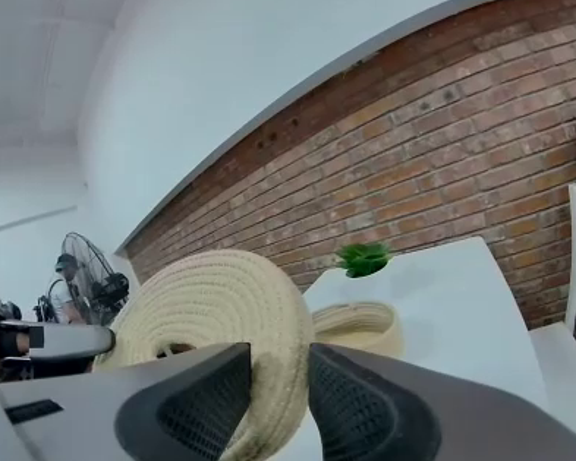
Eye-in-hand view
Looking at the spot at (301,253) and the spot at (387,332), the one further back is the spot at (301,253).
Taking depth into account, the spot at (381,72) and the spot at (339,174) are 39.7 centimeters apart.
The range from the camera to the spot at (339,174) is 82.8 centimeters.
In camera coordinates, the spot at (339,397) has a depth of 7.6 centimeters.
The spot at (261,220) is farther from the camera than the spot at (381,72) by 43.5 centimeters.
Relative to the camera, the spot at (224,90) sits at a depth of 83.1 centimeters.
